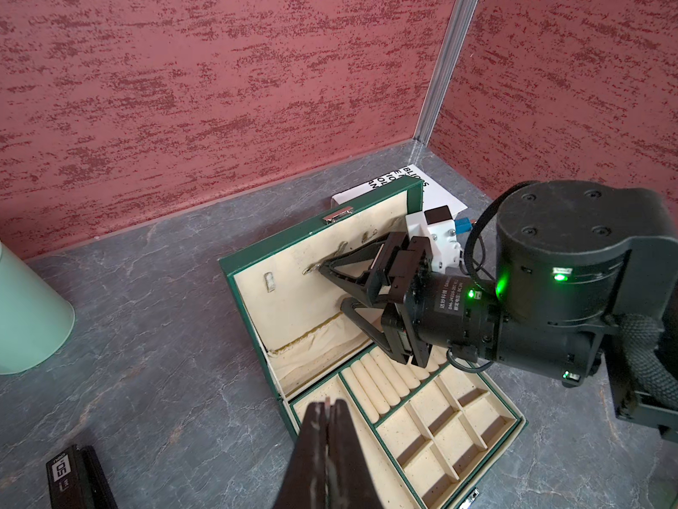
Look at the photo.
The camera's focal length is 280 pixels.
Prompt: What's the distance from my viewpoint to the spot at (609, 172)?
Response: About 541 millimeters.

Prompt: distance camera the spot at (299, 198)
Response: About 601 millimeters.

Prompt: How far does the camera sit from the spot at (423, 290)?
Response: About 234 millimeters.

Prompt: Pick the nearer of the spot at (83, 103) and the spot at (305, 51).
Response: The spot at (83, 103).

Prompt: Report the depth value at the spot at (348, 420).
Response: About 83 millimeters.

